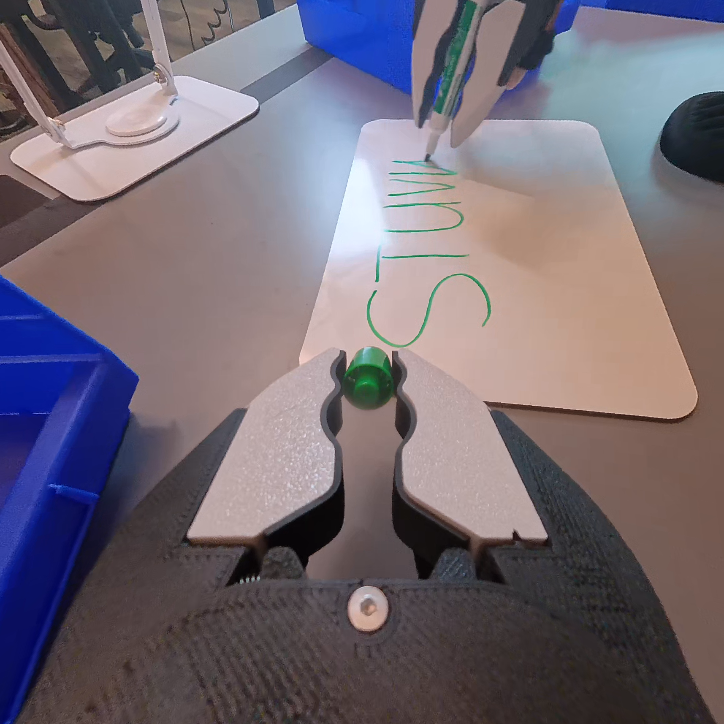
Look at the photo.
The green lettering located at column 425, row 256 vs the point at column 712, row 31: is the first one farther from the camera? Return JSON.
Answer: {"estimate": false}
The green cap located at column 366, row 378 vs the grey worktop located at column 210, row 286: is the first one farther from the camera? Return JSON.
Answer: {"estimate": false}
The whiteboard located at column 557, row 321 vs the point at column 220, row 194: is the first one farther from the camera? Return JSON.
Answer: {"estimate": false}
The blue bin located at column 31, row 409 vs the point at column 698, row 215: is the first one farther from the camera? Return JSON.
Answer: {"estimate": false}
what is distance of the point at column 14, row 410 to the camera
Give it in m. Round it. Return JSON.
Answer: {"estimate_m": 0.20}
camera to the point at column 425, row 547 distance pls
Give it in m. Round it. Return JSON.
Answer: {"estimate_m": 0.07}
